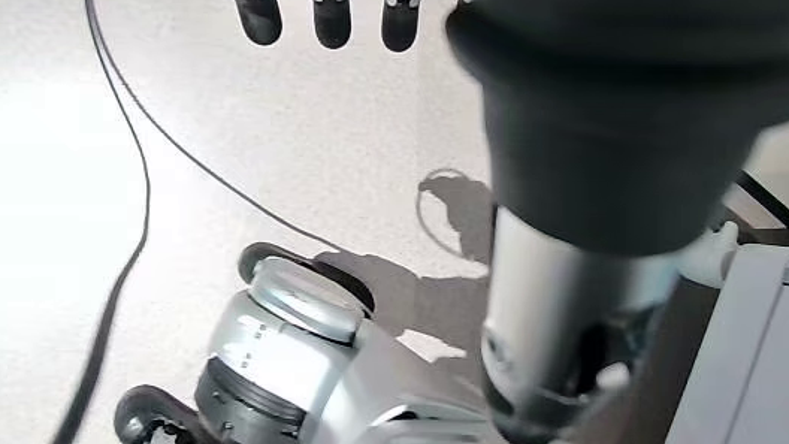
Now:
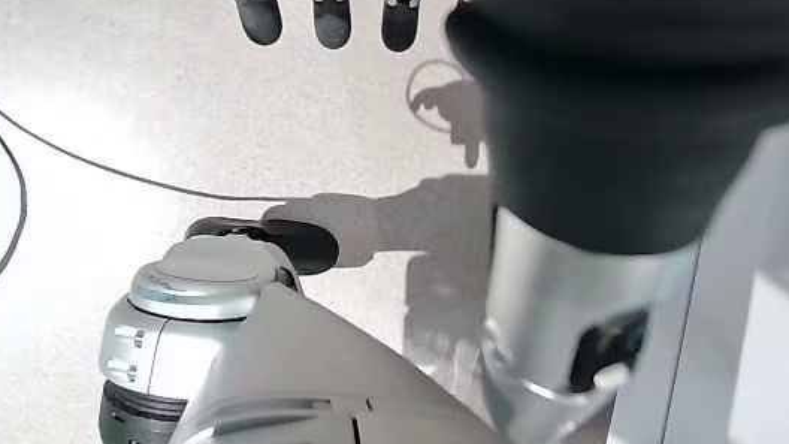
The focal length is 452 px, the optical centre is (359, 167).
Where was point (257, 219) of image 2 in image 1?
[309, 257]
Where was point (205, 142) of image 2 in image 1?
[282, 175]
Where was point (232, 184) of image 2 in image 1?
[294, 218]
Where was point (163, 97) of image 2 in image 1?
[259, 126]
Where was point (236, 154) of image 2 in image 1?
[306, 193]
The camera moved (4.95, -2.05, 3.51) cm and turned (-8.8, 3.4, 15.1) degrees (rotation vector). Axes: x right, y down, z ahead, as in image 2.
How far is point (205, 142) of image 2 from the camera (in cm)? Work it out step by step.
In image 1: (282, 175)
Lens distortion: small
Corrected for the turn = (282, 175) rotated by (8.8, -3.4, -15.1) degrees = (249, 129)
Disparity in x = 249 - 205 = 44 px
Pixels from centre = 249 - 359 = -110 px
Depth = (focal length * move right - pixels from centre * move ahead) / disparity = (452 * 4.95 - (-110) * 3.51) / 44 = (2237.4 - (-386.1)) / 44 = 2623.5 / 44 = 59.6 cm
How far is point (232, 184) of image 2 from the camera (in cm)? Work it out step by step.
In image 1: (294, 218)
Lens distortion: small
Corrected for the turn = (294, 218) rotated by (8.8, -3.4, -15.1) degrees = (274, 168)
Disparity in x = 274 - 232 = 42 px
Pixels from centre = 274 - 359 = -85 px
Depth = (focal length * move right - pixels from centre * move ahead) / disparity = (452 * 4.95 - (-85) * 3.51) / 42 = (2237.4 - (-298.35)) / 42 = 2535.75 / 42 = 60.4 cm
